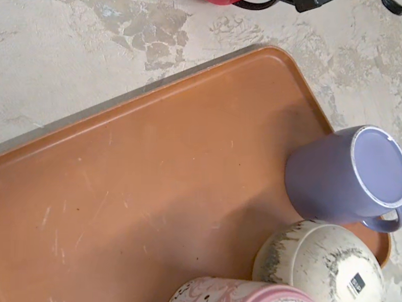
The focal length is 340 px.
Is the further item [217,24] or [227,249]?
[217,24]

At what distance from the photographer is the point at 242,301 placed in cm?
21.2

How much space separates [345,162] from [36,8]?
1.061 ft

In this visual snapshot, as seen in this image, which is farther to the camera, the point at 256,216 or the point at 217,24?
the point at 217,24

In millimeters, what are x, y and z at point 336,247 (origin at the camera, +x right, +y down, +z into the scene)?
(105, 70, 280)

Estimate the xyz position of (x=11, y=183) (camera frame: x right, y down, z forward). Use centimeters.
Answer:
(-15.4, 2.4, 27.5)

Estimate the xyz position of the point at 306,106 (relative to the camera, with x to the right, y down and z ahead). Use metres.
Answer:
(0.128, -0.052, 0.427)

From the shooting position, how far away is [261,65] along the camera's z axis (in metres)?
0.416

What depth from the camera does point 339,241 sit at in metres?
0.285

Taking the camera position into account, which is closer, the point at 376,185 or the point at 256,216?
the point at 376,185

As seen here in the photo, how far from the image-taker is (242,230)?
348mm

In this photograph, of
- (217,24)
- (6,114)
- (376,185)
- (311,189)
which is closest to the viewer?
(6,114)

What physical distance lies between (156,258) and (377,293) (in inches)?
7.08

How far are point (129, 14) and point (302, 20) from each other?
0.804 feet

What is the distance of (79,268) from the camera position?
28.1 centimetres

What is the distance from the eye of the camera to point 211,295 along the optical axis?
0.821ft

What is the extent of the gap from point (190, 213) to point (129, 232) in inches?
2.34

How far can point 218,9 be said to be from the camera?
0.417 metres

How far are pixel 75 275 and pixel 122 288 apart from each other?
4.0 cm

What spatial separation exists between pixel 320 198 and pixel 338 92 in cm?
17.8

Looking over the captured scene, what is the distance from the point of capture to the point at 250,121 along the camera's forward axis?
1.271 feet

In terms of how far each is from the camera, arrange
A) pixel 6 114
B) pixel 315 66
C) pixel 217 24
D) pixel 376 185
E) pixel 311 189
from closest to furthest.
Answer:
pixel 6 114
pixel 376 185
pixel 311 189
pixel 217 24
pixel 315 66

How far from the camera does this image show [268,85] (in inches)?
16.21
